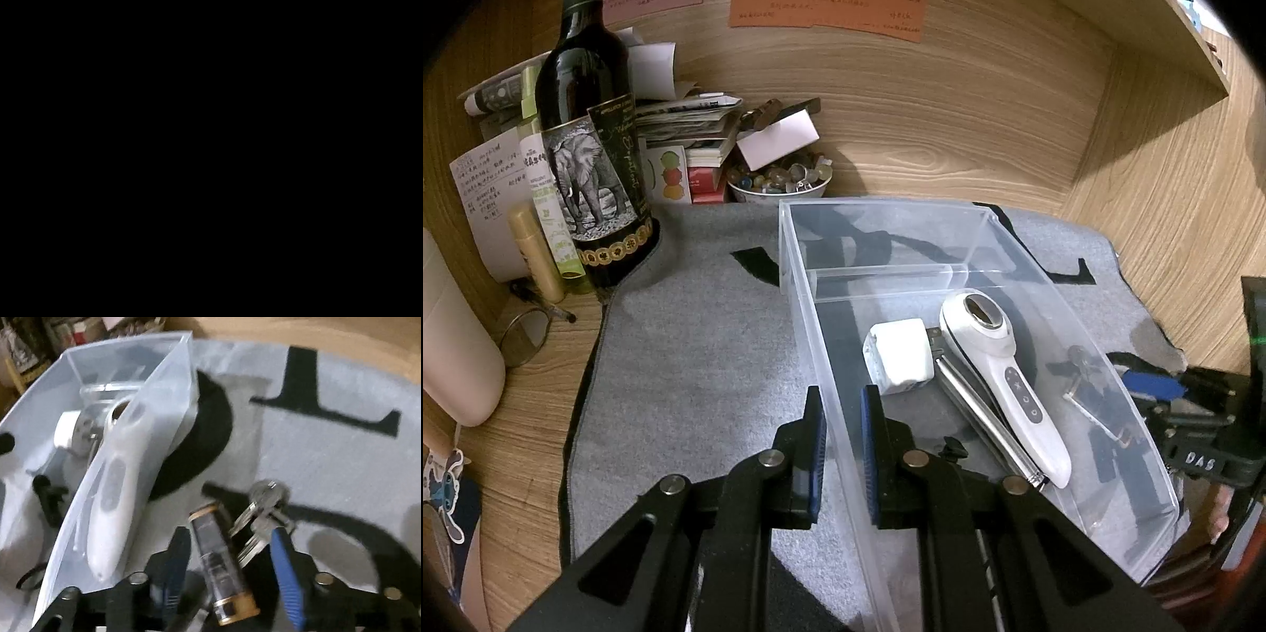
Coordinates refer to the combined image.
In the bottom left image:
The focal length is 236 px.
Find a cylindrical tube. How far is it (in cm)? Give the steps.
Position in the image: (222, 567)
Opposite edges: (202, 568), (237, 557)
Apparent size = √((237 − 202)² + (568 − 557)²) = 37 px
Physical size ≈ 2.2 cm
Distance = focal length × physical size ÷ apparent size = 236 × 2.2 ÷ 37 = 14.0 cm
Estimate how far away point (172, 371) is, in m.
0.171
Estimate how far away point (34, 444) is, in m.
0.185
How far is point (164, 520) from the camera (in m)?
0.161
